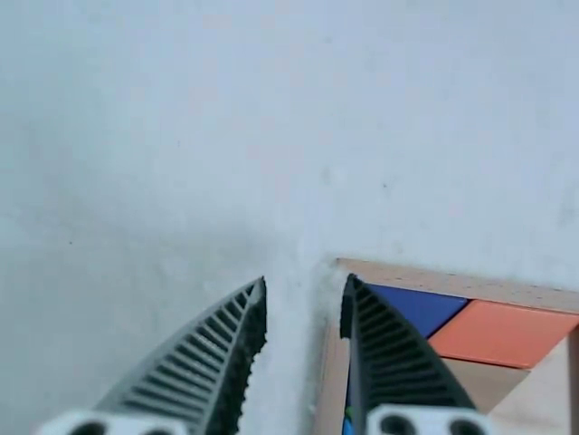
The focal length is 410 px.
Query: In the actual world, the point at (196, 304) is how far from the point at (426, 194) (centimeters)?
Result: 10.7 cm
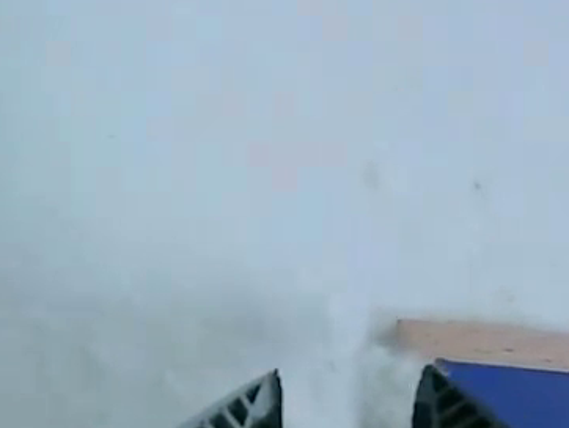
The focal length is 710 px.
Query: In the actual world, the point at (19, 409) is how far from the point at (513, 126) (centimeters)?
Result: 13.5 cm
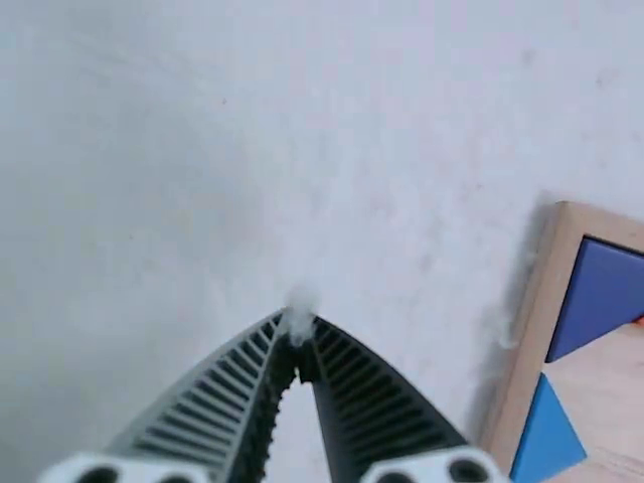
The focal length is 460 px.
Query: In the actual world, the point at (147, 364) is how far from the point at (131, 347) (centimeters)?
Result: 0.8 cm
